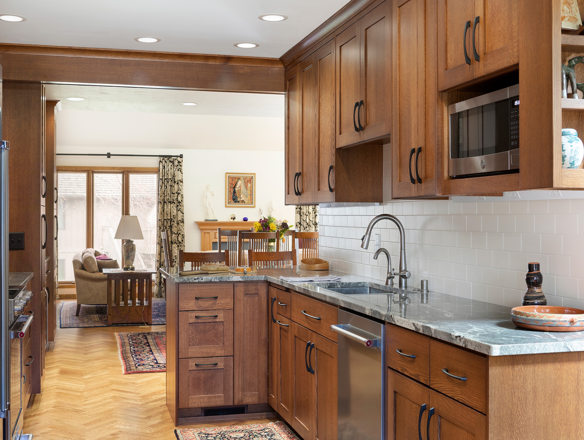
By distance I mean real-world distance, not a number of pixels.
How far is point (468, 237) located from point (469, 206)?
0.15 meters

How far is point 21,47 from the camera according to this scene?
12.4 ft

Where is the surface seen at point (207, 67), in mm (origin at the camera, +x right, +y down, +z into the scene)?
(-630, -1135, 4059)

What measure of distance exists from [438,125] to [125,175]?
8.05 metres

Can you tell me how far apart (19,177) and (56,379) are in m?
1.74

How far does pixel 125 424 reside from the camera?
3561 millimetres

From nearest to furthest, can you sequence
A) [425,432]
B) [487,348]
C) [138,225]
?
[487,348]
[425,432]
[138,225]

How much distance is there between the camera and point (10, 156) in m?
3.98

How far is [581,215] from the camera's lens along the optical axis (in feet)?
6.45

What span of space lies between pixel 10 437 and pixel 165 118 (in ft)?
23.2

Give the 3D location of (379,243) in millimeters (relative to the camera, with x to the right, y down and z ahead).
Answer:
(554, 150, 3447)

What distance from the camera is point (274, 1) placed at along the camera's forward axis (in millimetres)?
2994

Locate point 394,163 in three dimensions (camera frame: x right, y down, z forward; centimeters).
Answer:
(50, -28, 264)

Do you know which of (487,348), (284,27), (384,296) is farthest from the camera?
(284,27)

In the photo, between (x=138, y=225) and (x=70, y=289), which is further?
(x=70, y=289)

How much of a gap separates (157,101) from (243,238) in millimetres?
2122

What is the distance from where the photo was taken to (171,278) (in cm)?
365

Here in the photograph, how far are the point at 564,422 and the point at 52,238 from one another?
16.3 ft

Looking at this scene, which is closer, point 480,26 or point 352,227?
point 480,26

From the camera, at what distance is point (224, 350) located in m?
3.61

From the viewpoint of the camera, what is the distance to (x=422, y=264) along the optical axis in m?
2.96

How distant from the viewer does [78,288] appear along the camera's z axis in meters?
7.37

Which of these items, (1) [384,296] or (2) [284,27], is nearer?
(1) [384,296]
